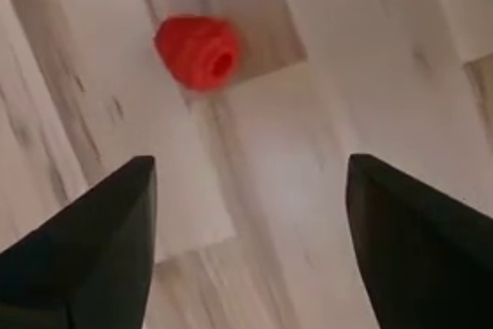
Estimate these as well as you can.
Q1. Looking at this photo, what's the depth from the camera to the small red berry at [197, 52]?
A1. 172 mm

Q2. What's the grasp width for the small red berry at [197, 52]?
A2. 26 mm

